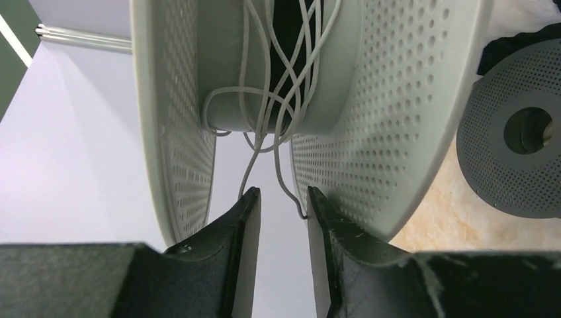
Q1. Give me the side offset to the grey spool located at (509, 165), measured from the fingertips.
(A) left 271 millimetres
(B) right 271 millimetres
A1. B

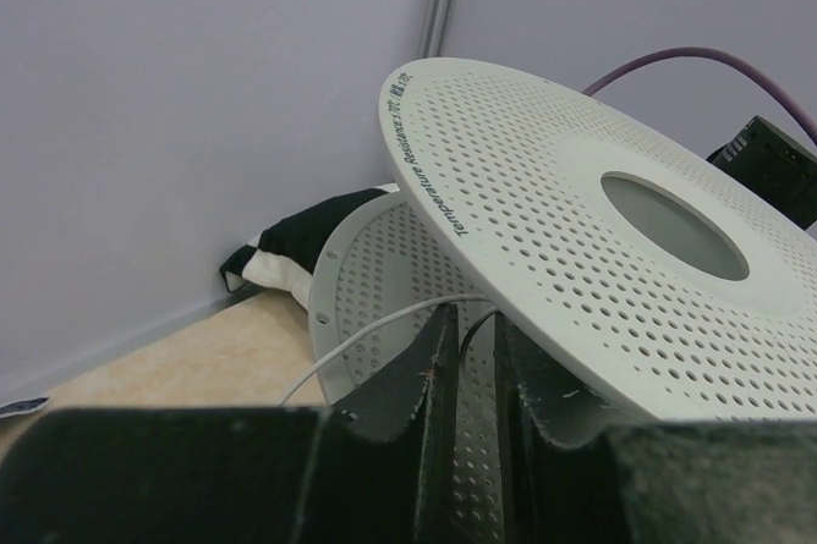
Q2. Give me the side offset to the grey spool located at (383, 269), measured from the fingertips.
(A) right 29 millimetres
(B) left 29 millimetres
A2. B

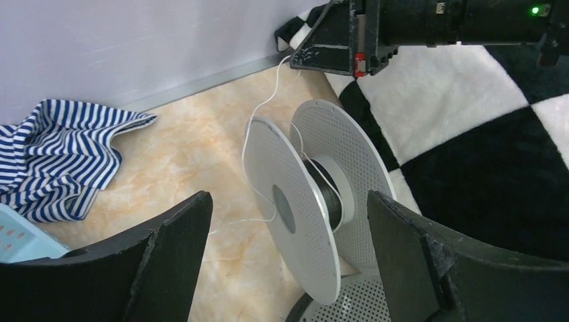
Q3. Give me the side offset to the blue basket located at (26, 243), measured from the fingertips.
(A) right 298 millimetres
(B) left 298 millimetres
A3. B

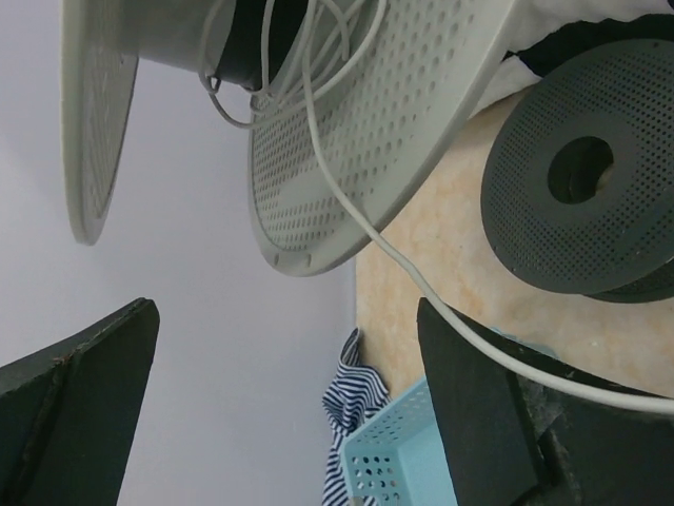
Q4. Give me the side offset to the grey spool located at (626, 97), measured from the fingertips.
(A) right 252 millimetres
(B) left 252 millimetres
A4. A

